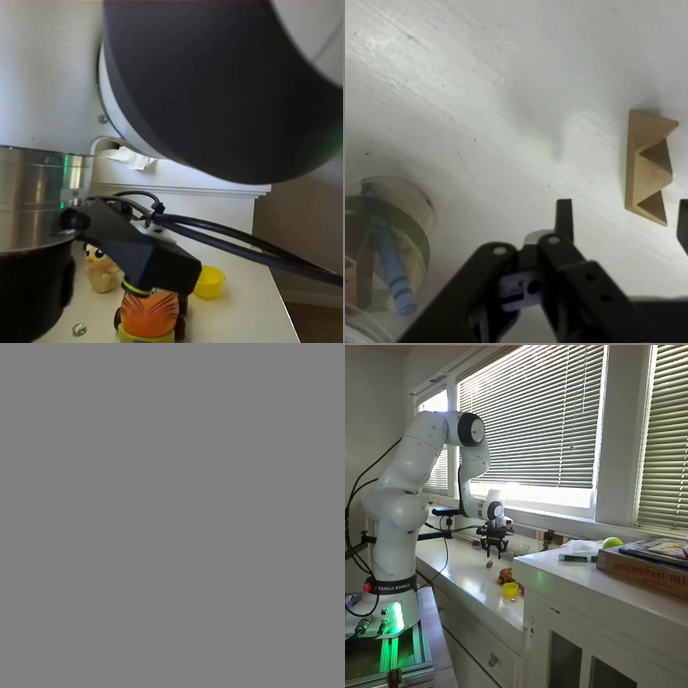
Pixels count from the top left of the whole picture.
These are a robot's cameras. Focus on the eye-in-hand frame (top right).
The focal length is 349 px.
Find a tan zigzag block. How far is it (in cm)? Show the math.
Position in the image: (645, 167)
Opposite edges: (643, 217), (654, 110)
Span in pixels = sqrt((654 - 643)^2 + (217 - 110)^2) = 108 px
Physical span: about 6.1 cm
Distance from the camera = focal length * physical span / span in pixels = 349 * 6.1 / 108 = 19.7 cm
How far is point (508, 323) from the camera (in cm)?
11.6
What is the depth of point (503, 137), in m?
0.192
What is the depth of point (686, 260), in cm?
24.2
